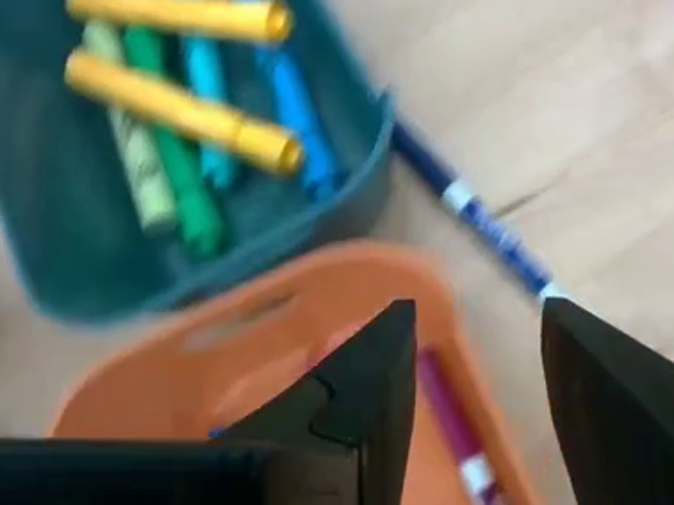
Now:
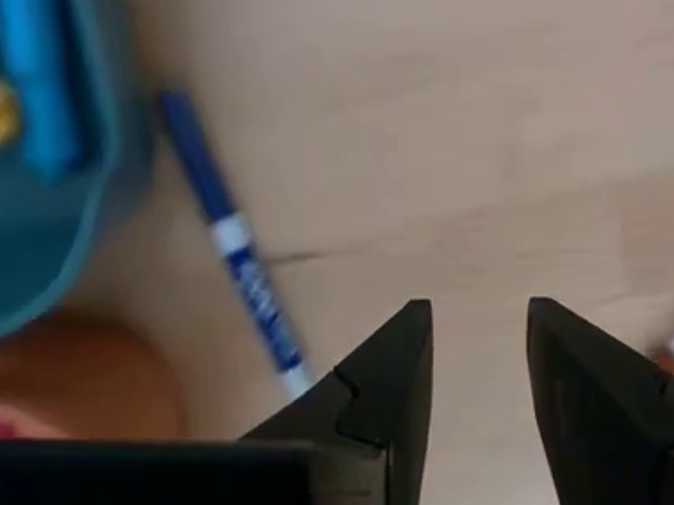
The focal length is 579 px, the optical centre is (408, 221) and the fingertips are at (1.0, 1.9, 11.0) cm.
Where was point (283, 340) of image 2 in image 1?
[530, 263]
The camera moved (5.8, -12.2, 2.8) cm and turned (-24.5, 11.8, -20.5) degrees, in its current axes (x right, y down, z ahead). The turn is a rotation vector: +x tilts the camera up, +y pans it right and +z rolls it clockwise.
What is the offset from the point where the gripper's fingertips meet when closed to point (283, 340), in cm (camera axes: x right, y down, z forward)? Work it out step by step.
Same point in image 1: (530, 263)
Lens distortion: small
Without the rotation = (530, 263) rotated by (24.5, -11.8, 20.5) degrees = (435, 34)
Shift in y = 34 - 340 = -306 px
Pixels from centre = 34 - 221 = -187 px
Depth = (focal length · move down - pixels from centre · move ahead) / shift = (579 · (-12.2) - (-187) · 2.8) / (-306) = (-7063.8 - (-523.6)) / (-306) = -6540.2 / (-306) = 21.4 cm
Right of the camera = (x - centre x) · depth / focal length = (283 - 408) · 21.4 / 579 = -4.6 cm
Down from the camera = (y - centre y) · depth / focal length = (340 - 221) · 21.4 / 579 = 4.4 cm
Offset = (right, down, depth) - fingertips = (-4.6, 4.4, 21.4) - (1.0, 1.9, 11.0) = (-5.6, 2.5, 10.4) cm
Between the fingers? no
